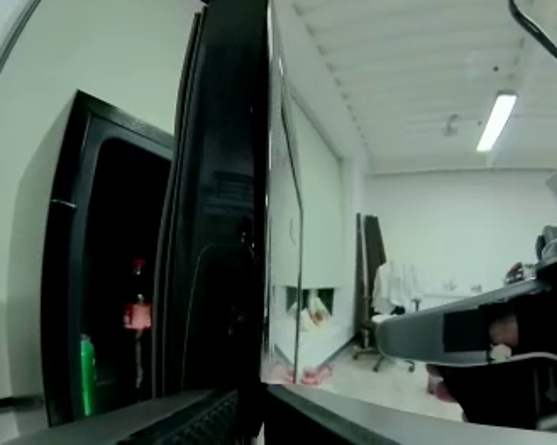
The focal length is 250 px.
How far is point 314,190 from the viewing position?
3.039 metres

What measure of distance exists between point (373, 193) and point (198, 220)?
4.741 meters

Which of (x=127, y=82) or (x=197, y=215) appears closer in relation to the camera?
(x=197, y=215)

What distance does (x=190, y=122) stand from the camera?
0.121 meters

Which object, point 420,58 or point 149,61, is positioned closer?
point 149,61

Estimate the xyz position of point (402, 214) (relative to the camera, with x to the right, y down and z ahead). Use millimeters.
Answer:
(2106, -180, 4258)

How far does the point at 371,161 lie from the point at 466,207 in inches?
70.75

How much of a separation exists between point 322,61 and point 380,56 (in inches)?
23.08

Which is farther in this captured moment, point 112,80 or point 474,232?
point 474,232

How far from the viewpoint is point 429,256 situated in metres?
3.945

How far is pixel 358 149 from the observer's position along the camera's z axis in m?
4.270

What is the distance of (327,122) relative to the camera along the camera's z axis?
328.7 cm

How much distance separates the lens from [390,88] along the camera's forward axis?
2.862 meters

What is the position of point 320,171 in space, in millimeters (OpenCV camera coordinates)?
(545, -655, 3313)

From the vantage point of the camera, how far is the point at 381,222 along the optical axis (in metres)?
4.335

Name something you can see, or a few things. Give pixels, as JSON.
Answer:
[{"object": "dark fridge cabinet", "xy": [107, 269]}]

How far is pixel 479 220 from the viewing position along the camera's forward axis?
3755 mm

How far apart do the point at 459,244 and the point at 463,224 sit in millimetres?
340
